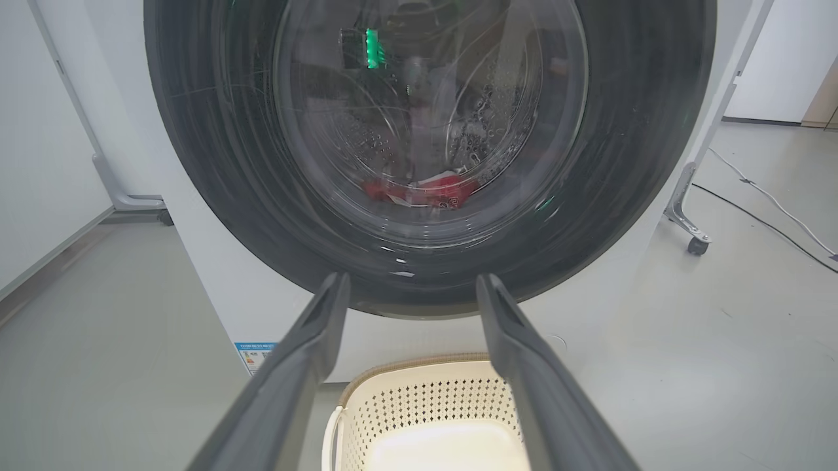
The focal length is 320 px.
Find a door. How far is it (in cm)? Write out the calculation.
Position in the image: (196, 163)
Edge pixels: (180, 159), (677, 159)
Span in the image = 677 - 180 = 497 px
Real span ≈ 46.3 cm
Depth = focal length · real span / span in the image = 320 · 46.3 / 497 = 29.8 cm
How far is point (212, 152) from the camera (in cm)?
29.0
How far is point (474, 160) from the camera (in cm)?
38.2
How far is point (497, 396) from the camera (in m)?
0.446
